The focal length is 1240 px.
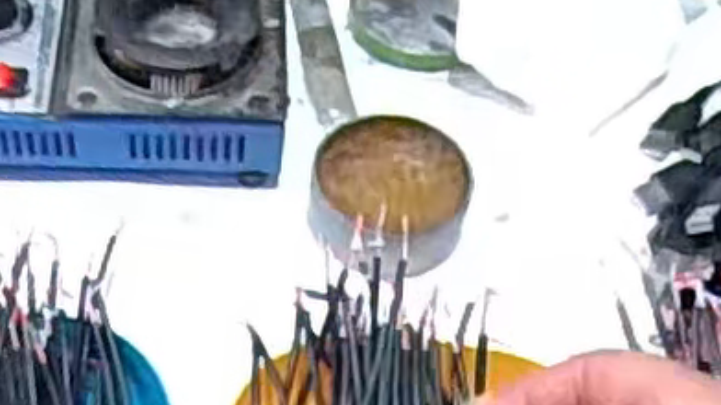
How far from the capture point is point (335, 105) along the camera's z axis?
56.1cm

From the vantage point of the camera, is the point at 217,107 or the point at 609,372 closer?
the point at 609,372

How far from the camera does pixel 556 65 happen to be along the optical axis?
57.5 cm

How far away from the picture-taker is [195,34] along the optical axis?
518 millimetres

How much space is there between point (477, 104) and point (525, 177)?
4.3cm

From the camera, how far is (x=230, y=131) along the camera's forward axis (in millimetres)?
506

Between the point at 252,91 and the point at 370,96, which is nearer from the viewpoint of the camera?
the point at 252,91

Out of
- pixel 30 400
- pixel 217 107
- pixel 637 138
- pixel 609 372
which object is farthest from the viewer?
pixel 637 138

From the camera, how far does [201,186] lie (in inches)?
20.74

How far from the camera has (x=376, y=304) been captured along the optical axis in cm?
44.9

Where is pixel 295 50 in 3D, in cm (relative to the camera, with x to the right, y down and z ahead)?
(-3.0, -7.0, 57.4)

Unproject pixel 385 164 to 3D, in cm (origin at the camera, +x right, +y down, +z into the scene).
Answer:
(1.0, -1.6, 52.6)

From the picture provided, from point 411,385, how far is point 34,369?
0.131 m

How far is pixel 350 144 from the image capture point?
1.737 feet

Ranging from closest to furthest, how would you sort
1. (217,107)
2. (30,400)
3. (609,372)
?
(609,372)
(30,400)
(217,107)

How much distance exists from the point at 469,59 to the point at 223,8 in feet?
0.397

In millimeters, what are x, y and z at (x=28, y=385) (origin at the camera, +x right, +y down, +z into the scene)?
(-113, 63, 416)

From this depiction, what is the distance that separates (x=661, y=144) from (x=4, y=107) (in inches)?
11.00

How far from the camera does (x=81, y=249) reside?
0.465 meters

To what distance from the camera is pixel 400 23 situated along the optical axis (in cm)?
59.0

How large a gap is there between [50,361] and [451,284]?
15.2 centimetres

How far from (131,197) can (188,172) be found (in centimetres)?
2.7

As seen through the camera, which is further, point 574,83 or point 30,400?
point 574,83
